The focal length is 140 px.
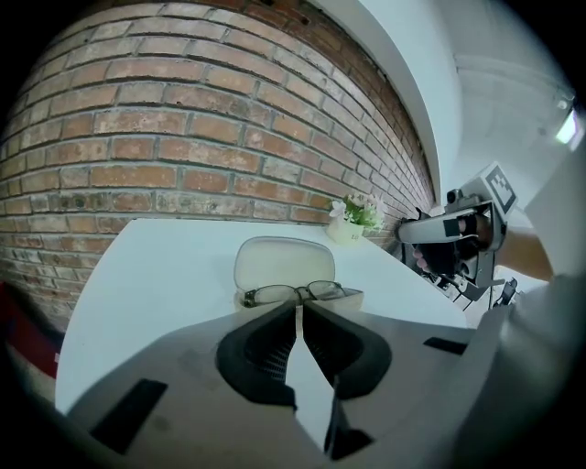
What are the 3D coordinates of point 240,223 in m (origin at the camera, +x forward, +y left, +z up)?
(0.366, 0.152, 0.031)

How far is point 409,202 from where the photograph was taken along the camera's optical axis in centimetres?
102.0

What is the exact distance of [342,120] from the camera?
361 mm

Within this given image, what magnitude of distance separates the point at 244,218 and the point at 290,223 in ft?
0.510

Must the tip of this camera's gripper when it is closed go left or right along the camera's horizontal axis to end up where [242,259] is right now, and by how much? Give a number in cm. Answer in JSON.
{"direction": "left", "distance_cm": 7.7}

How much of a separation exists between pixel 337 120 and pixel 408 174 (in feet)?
2.578

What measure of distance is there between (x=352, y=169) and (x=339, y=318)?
0.545 metres

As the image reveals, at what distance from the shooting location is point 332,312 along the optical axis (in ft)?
0.274

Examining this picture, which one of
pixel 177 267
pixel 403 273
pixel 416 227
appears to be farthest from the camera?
pixel 403 273

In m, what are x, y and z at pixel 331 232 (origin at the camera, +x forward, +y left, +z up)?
(0.450, -0.121, 0.007)

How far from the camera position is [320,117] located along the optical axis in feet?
1.070

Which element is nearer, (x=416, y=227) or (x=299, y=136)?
(x=416, y=227)

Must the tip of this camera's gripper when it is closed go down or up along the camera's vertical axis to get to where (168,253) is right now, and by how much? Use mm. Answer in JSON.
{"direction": "up", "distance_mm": 21}

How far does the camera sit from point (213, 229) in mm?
299

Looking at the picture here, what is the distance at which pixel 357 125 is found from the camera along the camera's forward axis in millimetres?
394

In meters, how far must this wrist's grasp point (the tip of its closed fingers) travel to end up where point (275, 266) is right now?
0.098

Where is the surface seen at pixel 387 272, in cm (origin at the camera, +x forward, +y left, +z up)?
(36.5, -27.9, -11.5)

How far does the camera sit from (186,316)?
0.123 meters

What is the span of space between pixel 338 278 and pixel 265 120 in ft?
1.312

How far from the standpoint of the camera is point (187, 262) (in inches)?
7.52

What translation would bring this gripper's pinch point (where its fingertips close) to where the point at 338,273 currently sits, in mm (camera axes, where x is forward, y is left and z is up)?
(185, -88, -34)

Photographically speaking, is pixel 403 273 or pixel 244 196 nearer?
pixel 244 196

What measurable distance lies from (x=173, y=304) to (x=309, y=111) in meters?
0.495

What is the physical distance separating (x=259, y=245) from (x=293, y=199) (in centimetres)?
26.8

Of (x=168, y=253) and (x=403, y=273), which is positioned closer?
(x=168, y=253)

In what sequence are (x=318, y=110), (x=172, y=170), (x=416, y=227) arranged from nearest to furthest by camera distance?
(x=416, y=227)
(x=172, y=170)
(x=318, y=110)

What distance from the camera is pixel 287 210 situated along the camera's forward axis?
0.435m
